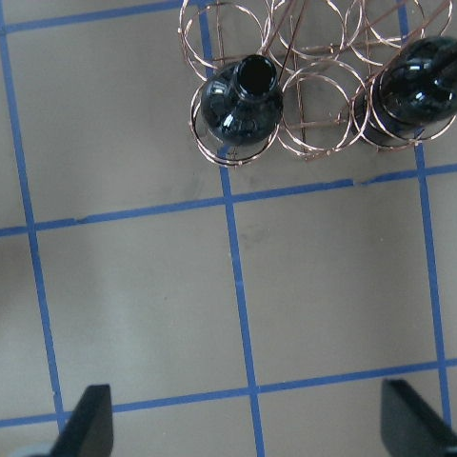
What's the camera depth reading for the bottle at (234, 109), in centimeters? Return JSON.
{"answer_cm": 34.9}
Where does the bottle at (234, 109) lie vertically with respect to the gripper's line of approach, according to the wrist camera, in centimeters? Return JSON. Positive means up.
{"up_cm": 12.9}
